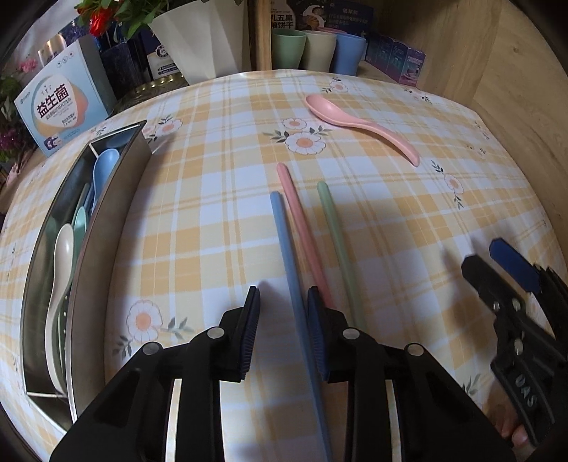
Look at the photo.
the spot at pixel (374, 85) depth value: 306 millimetres
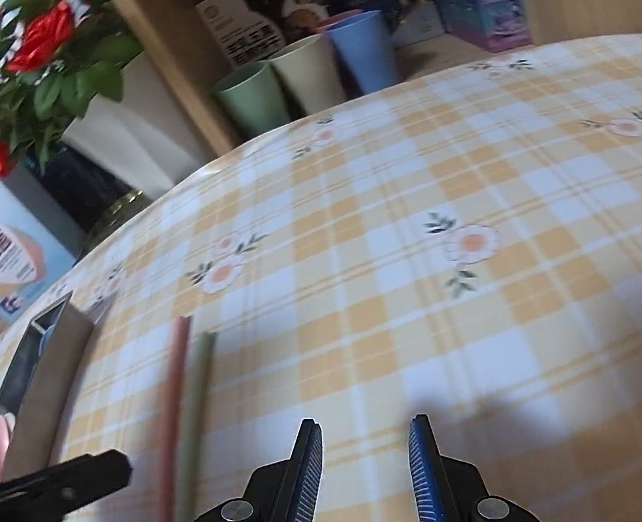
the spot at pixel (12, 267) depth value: 590 millimetres
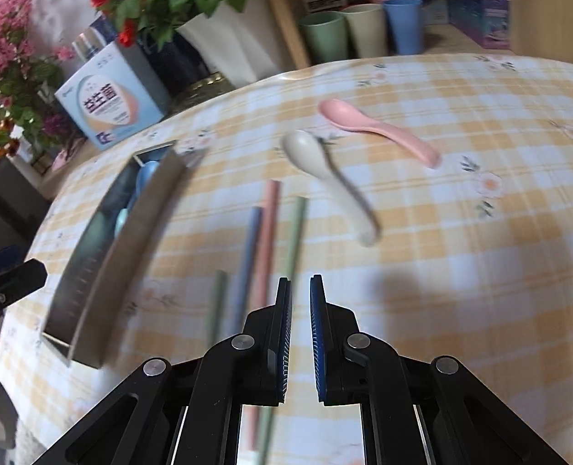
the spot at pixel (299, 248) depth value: 217 millimetres
